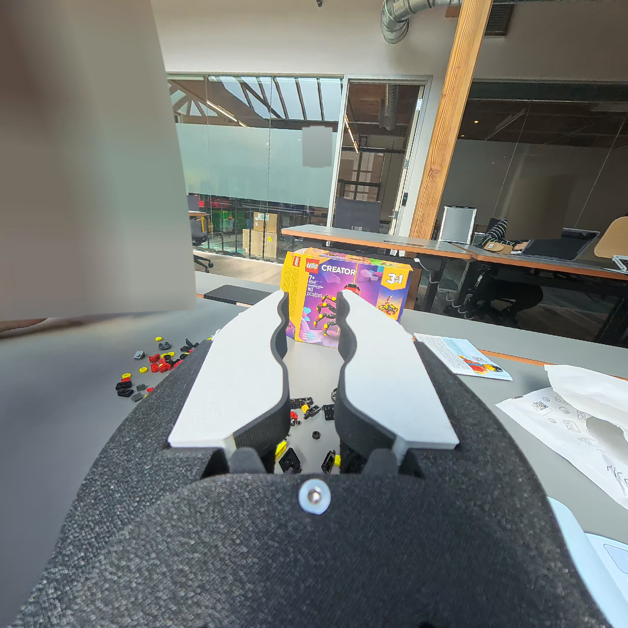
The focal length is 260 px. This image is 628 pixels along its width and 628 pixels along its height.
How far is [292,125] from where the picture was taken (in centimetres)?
355.0

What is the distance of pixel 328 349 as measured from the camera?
41.7 cm

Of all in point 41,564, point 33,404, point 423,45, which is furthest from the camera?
point 423,45

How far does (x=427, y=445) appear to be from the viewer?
0.06 metres

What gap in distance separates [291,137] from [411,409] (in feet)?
14.08

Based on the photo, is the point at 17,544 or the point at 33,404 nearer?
the point at 17,544

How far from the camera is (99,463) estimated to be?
58 millimetres

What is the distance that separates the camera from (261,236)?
14.096ft

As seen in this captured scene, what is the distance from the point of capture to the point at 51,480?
0.635ft

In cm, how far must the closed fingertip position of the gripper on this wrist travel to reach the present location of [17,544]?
23.2

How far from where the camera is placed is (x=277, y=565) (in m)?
0.04

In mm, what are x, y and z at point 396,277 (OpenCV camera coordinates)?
(114, -51, 365)

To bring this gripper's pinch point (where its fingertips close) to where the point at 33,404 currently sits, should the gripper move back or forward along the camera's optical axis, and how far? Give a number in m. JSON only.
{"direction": "forward", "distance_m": 0.112}

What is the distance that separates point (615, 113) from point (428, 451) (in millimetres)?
4715

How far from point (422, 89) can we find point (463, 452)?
428.1cm

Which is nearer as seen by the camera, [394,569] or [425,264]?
[394,569]

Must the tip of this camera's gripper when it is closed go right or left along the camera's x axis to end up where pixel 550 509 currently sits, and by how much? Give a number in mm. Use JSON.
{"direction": "right", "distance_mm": 47}

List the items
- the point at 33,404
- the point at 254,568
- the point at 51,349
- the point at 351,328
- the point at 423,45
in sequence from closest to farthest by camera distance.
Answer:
the point at 254,568 < the point at 351,328 < the point at 33,404 < the point at 51,349 < the point at 423,45

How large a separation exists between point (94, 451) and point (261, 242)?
4.37m

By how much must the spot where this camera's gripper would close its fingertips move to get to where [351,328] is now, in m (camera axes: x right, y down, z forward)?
(0.015, 0.016, -0.043)

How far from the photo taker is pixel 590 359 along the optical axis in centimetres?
48.7

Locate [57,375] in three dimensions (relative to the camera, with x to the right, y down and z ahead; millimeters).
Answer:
(-289, 69, 296)

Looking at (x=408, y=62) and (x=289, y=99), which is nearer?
(x=408, y=62)

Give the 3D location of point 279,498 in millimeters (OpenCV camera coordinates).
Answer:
(-6, 34, 49)

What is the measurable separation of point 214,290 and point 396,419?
0.60 metres

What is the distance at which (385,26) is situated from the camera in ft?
8.45

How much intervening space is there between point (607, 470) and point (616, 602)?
15.3 cm
